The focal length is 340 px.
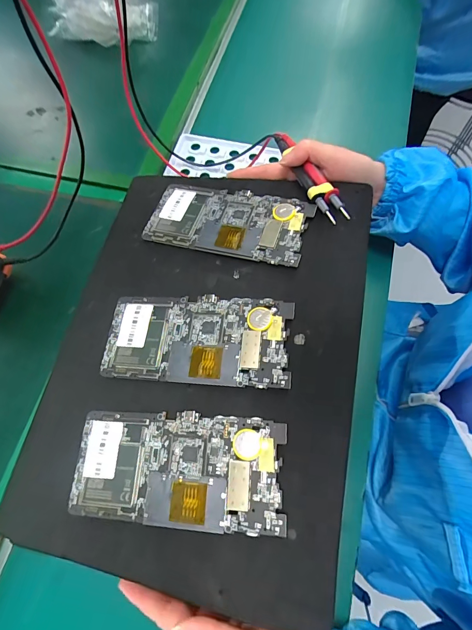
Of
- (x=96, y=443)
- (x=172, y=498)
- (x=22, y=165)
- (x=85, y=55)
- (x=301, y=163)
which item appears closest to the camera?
(x=172, y=498)

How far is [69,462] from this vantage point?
0.855 feet

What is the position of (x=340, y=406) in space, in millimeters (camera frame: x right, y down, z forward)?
(76, 66, 246)

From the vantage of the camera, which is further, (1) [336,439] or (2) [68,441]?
(2) [68,441]

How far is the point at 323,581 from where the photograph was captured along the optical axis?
0.212m

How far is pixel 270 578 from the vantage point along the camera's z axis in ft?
0.714

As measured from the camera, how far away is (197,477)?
23.6cm

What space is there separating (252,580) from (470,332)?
0.796 feet

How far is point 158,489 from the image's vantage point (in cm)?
23.7

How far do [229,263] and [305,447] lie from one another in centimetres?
16.6

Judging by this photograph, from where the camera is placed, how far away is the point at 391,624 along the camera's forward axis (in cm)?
27.9

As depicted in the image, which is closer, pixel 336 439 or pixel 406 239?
pixel 336 439

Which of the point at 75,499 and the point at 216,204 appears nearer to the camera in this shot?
the point at 75,499

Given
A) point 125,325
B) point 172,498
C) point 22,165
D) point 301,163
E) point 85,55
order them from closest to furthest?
1. point 172,498
2. point 125,325
3. point 301,163
4. point 22,165
5. point 85,55

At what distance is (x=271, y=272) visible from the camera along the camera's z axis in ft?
0.965

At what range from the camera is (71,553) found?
23.9 centimetres

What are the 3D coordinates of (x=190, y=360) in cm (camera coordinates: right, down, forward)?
(-3.6, 3.6, 26.8)

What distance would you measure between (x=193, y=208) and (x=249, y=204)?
5.6 centimetres

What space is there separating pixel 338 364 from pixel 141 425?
0.517ft

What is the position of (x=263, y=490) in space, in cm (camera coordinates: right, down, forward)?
(1.9, 11.7, 22.6)

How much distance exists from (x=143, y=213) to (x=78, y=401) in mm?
195

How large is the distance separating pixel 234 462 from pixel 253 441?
0.020 meters

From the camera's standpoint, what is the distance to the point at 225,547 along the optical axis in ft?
0.744
